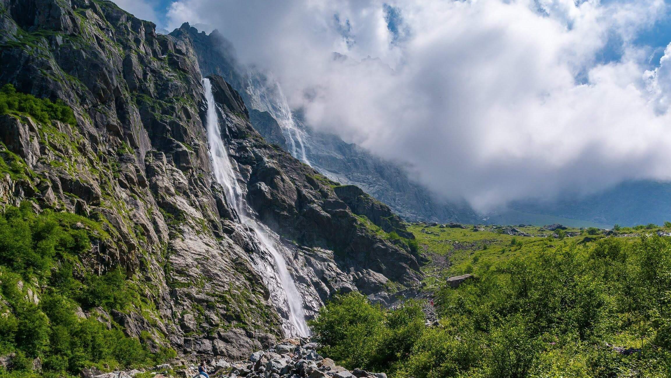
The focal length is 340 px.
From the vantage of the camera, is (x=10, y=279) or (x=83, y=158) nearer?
(x=10, y=279)

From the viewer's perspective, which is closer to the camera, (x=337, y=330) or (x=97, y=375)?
(x=97, y=375)

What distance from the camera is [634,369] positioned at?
26.8 metres

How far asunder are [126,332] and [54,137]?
136 feet

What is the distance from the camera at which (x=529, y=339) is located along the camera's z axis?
30.2m

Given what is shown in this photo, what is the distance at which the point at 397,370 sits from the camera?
4069 centimetres

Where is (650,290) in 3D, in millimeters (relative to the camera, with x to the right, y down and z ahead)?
(36466, 11683, 39438)

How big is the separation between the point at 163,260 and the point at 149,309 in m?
18.9

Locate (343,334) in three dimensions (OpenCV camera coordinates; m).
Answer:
(1.43, 25.09, 58.62)

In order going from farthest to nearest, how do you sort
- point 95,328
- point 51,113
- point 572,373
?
point 51,113
point 95,328
point 572,373

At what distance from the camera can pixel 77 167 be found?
67.7m

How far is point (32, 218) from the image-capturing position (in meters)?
47.9

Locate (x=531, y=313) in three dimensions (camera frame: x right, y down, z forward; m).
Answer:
(23.34, 14.74, 40.53)

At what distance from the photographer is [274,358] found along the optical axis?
41.0 m

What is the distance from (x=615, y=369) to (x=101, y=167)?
3642 inches

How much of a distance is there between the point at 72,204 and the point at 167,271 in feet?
84.4

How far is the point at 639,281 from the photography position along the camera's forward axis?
42.9 m

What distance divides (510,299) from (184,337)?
2327 inches

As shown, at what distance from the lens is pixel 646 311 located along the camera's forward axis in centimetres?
3588

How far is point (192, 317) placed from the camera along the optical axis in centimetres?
7169

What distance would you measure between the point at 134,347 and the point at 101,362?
7.43 m

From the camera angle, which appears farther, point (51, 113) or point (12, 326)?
point (51, 113)

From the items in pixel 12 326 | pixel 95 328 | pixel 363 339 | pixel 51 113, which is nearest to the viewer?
pixel 12 326
